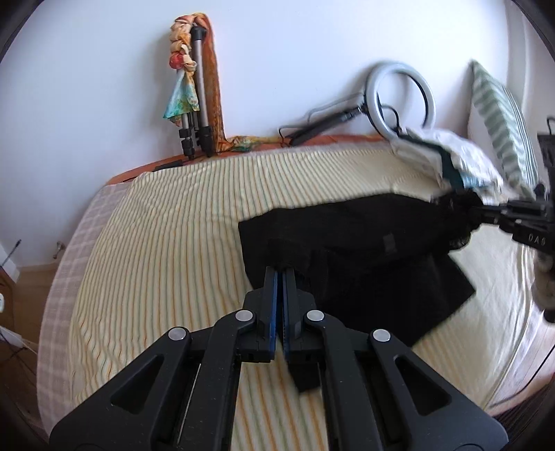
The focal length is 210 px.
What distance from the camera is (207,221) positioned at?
0.862 feet

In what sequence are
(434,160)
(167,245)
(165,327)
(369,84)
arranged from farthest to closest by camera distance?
(369,84) → (434,160) → (167,245) → (165,327)

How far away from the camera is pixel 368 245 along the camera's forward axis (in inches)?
8.28

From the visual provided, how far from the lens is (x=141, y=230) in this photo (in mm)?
250

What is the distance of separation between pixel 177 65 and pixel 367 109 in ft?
1.469

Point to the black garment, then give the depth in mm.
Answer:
[364,257], 198 mm

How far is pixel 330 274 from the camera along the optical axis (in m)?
0.185

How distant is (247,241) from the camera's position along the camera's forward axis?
0.769 ft

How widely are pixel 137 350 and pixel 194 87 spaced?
435 millimetres

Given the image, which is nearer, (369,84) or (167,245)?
(167,245)

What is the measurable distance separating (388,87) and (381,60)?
80 millimetres

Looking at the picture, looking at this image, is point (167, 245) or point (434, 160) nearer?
point (167, 245)

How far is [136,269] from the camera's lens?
0.203 metres

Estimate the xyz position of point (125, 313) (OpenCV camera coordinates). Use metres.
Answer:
(-0.156, 0.094, 0.162)

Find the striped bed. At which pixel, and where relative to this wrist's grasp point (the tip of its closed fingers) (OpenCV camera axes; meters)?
(167, 243), offset (-0.134, -0.008, 0.104)

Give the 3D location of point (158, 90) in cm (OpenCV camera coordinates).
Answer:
(-26.4, -28.8, 35.1)

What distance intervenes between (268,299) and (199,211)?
0.725 ft

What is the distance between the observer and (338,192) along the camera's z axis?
0.307m

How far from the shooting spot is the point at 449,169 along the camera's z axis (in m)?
0.290
